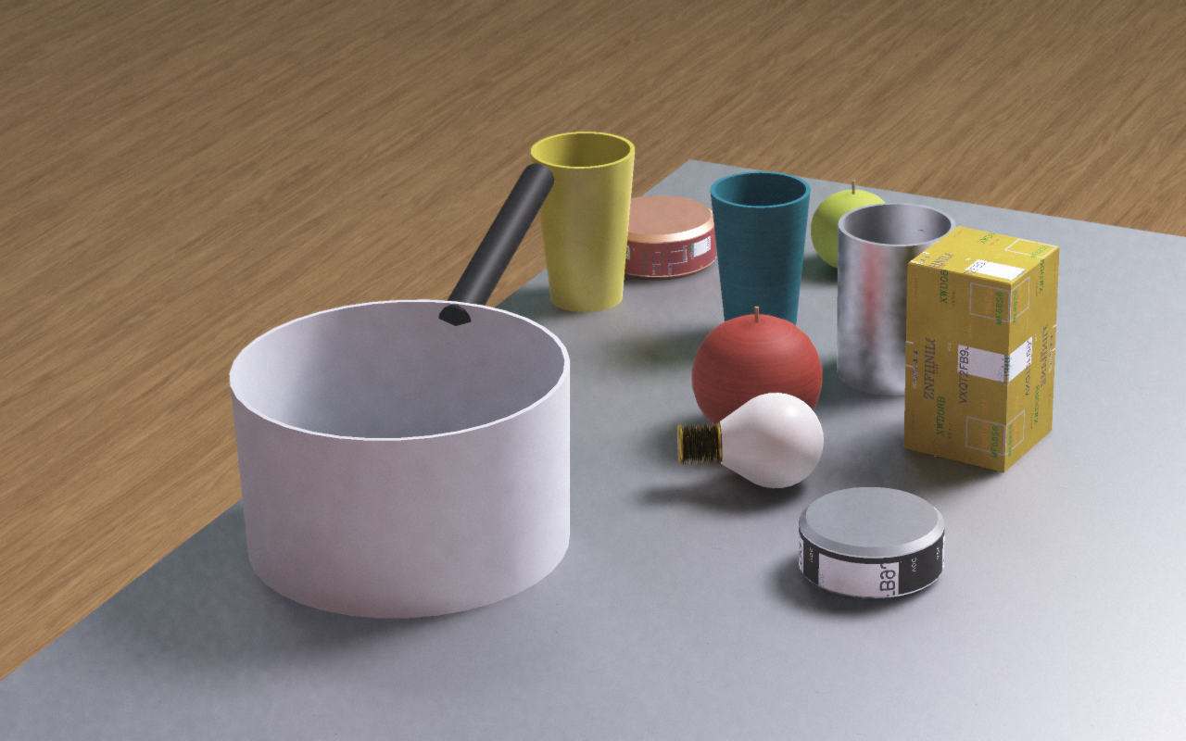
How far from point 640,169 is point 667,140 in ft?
0.400

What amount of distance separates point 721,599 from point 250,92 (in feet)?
9.779

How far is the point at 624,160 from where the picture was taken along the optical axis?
2173 millimetres

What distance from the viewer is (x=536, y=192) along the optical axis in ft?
6.739

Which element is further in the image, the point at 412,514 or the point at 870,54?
the point at 870,54

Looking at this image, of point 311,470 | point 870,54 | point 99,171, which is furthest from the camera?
point 870,54

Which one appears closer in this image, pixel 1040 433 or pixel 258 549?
pixel 258 549

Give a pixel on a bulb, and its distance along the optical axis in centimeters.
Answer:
[760, 441], 192.7 centimeters

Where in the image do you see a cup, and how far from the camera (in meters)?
(586, 218), 2.180 meters

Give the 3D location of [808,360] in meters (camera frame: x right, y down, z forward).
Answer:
(0.136, -0.006, 1.994)

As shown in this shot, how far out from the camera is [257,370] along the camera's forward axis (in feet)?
6.241

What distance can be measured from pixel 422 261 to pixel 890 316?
207.6 cm

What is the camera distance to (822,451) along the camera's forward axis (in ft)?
6.582

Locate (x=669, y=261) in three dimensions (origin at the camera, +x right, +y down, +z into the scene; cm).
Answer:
(5.5, -7.8, 225.7)

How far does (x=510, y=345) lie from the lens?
6.347 feet

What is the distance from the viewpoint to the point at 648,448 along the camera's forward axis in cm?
201.6

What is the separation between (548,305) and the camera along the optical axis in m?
2.230

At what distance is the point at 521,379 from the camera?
1.937 meters

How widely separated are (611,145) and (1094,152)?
89.95 inches
